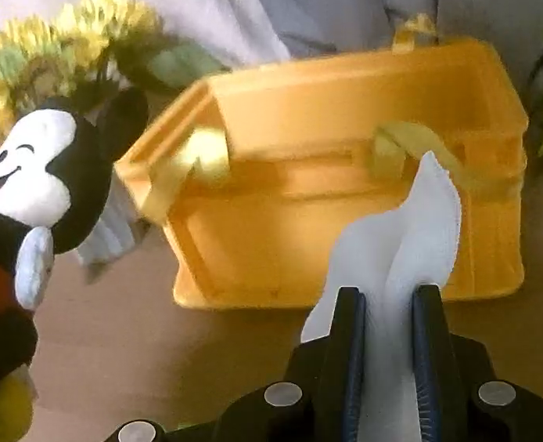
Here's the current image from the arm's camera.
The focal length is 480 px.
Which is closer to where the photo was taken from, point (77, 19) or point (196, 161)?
Point (196, 161).
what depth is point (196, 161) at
12 inches.
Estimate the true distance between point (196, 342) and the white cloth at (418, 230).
12 inches.
